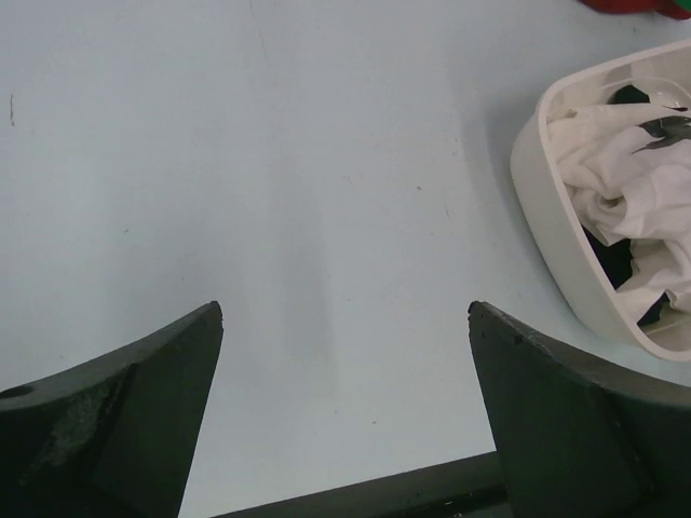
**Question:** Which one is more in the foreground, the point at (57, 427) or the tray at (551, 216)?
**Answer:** The point at (57, 427) is nearer the lens.

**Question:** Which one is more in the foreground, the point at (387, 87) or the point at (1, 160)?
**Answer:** The point at (1, 160) is nearer the lens.

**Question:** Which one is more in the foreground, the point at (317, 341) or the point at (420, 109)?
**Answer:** The point at (317, 341) is nearer the lens.

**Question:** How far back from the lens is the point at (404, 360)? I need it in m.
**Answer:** Close to 0.369 metres.

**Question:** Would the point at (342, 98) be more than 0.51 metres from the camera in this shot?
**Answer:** No.

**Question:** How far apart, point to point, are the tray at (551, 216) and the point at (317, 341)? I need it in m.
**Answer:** Just about 0.234 metres.

